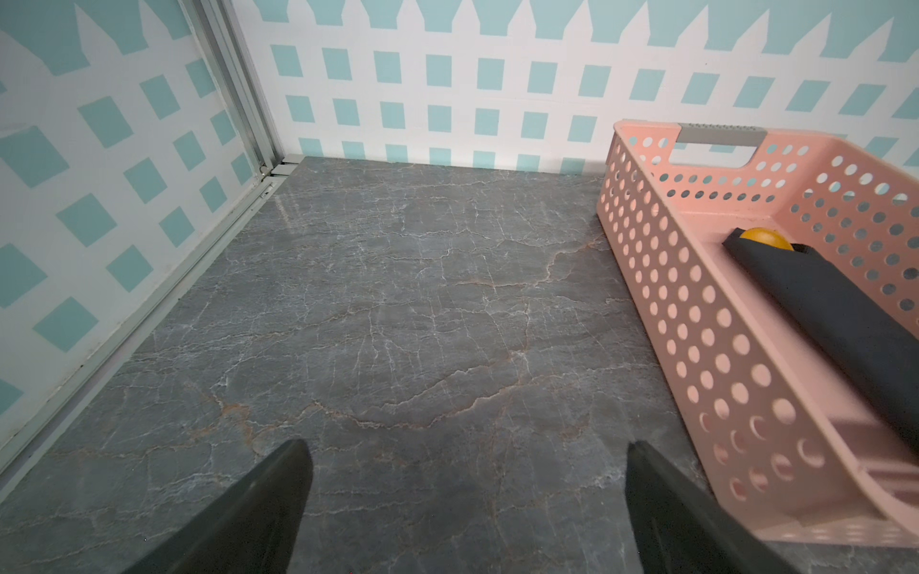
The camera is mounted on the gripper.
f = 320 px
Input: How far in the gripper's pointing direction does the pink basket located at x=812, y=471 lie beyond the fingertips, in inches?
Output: 0.5
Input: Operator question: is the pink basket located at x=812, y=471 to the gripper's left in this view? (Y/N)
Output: N
